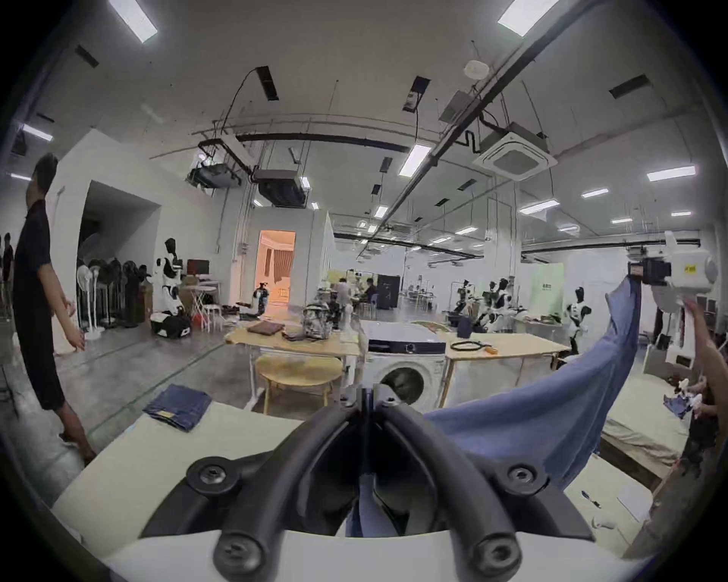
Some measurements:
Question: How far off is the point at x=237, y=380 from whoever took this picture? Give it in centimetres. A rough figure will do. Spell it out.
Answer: one hundred ninety-nine centimetres

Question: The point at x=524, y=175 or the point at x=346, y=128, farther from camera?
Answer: the point at x=346, y=128

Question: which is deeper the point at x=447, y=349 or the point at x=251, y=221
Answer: the point at x=251, y=221

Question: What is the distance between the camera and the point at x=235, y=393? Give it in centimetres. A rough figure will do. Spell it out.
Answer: one hundred seventy-four centimetres

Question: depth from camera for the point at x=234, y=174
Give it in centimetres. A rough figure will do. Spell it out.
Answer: four hundred thirty-seven centimetres

